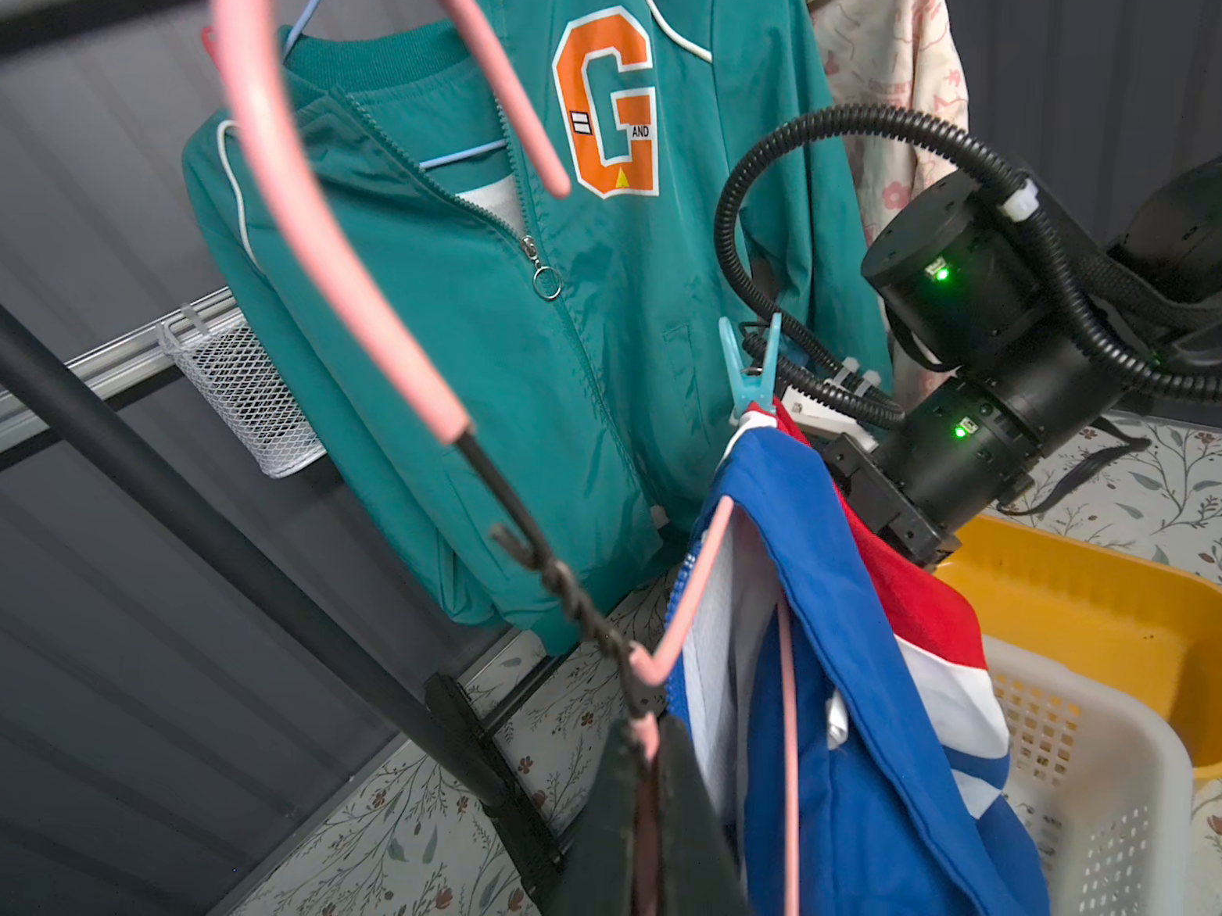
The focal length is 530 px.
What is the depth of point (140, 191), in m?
0.401
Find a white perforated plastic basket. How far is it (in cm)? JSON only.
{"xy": [219, 357], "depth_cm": 36.2}
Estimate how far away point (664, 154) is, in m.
0.344
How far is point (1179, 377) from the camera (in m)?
0.204
